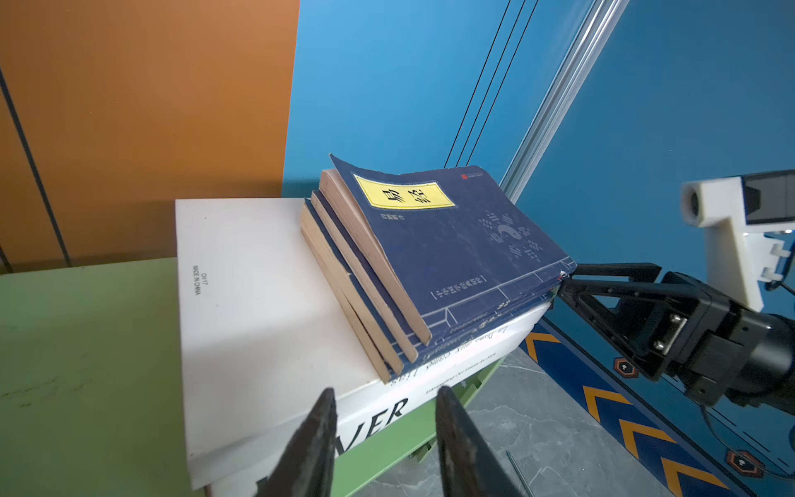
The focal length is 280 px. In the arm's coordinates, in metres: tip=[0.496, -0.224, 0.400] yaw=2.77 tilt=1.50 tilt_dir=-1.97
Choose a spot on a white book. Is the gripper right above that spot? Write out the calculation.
White book: at (271, 346)
Spot straight below the gripper: (356, 463)
Offset right in the image ≈ -0.049 m
Offset up in the image ≈ 0.042 m
Image right, in the arm's axes = (cos(yaw), sin(yaw)) = (cos(2.77), sin(2.77)) = (-0.932, 0.363)
Image up, in the arm's axes = (-sin(yaw), cos(yaw)) = (-0.363, -0.932)
Move = offset right · image right + offset up · image up = -0.049 · (-0.932, 0.363) + 0.042 · (-0.363, -0.932) = (0.030, -0.057) m
Goal = tip + move = (0.496, -0.224) + (0.030, -0.057) = (0.526, -0.281) m
Distance to move = √(0.030² + (-0.057)²) = 0.064 m
Lined up (within 0.02 m)? 0.064 ≥ 0.02, so no
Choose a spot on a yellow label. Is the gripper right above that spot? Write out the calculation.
Yellow label: at (407, 197)
Spot straight below the gripper: (356, 463)
Offset right in the image ≈ 0.013 m
Offset up in the image ≈ 0.140 m
Image right, in the arm's axes = (cos(yaw), sin(yaw)) = (cos(2.77), sin(2.77)) = (-0.932, 0.363)
Image up, in the arm's axes = (-sin(yaw), cos(yaw)) = (-0.363, -0.932)
Move = offset right · image right + offset up · image up = 0.013 · (-0.932, 0.363) + 0.140 · (-0.363, -0.932) = (-0.063, -0.126) m
Goal = tip + move = (0.496, -0.224) + (-0.063, -0.126) = (0.433, -0.350) m
Distance to move = √((-0.063)² + (-0.126)²) = 0.141 m
Lined up (within 0.02 m)? 0.141 ≥ 0.02, so no
